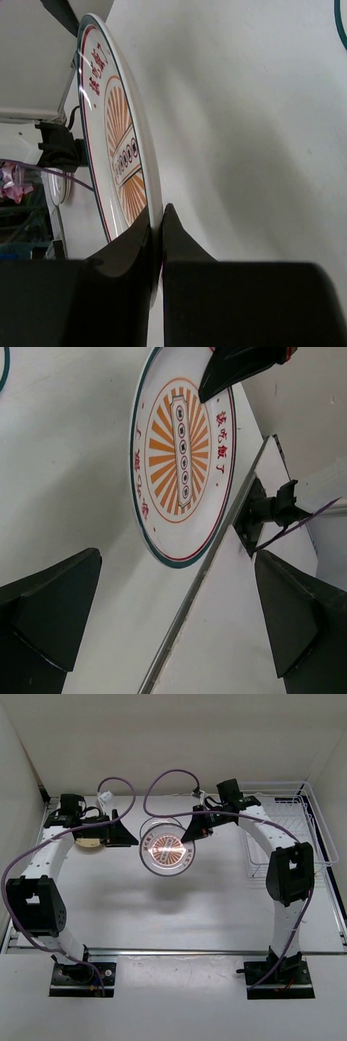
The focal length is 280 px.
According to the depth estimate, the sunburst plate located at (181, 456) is 0.23 m from the camera.
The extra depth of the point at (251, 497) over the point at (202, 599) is 0.18 m.
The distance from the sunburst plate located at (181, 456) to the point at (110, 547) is 0.21 m.
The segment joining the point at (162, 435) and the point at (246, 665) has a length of 0.60 m.
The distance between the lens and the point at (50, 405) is 0.34 m.
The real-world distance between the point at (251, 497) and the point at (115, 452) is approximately 0.41 m.
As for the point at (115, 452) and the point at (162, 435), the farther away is the point at (115, 452).
